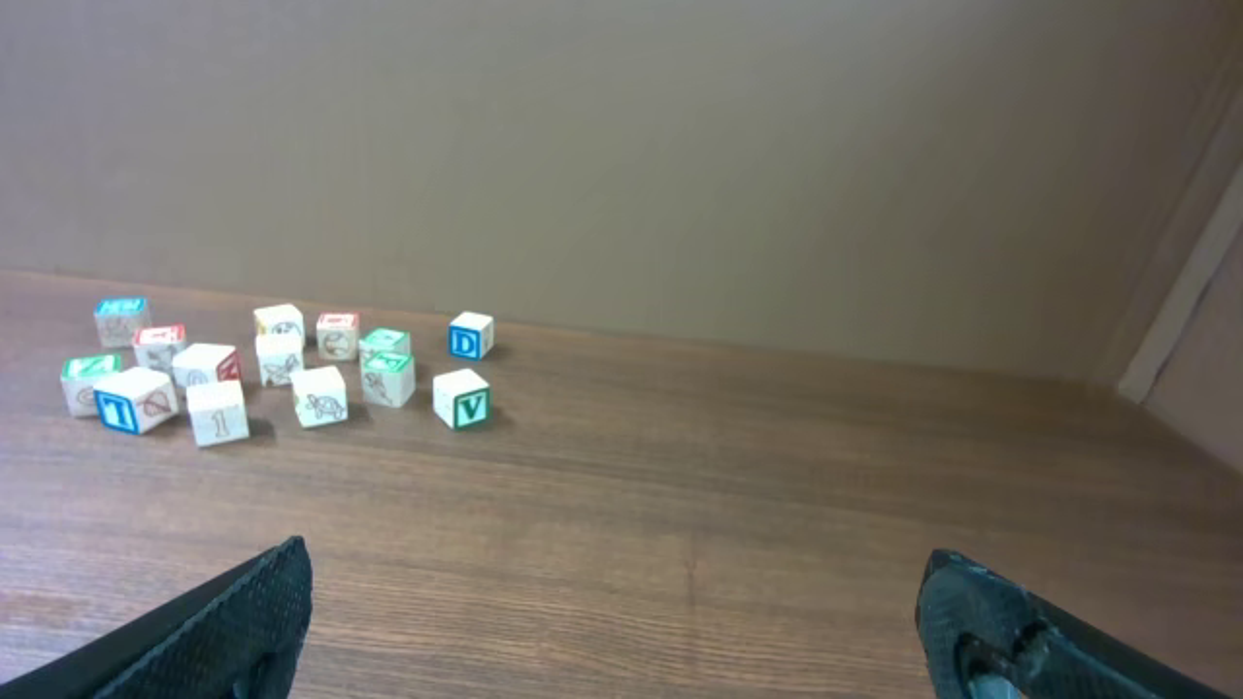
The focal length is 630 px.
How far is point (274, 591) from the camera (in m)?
0.085
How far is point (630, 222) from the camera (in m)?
0.588
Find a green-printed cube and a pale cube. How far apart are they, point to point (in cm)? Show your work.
Green-printed cube: pixel (391, 367), depth ~ 45.3 cm
Pale cube: pixel (214, 399), depth ~ 39.8 cm
Difference across the image ~ 9.6 cm
Depth difference = 45.3 - 39.8 = 5.5 cm
Straight-line distance = sqrt(difference across the image**2 + depth difference**2) = sqrt(9.6**2 + 5.5**2) = 11.1 cm
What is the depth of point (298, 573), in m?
0.092
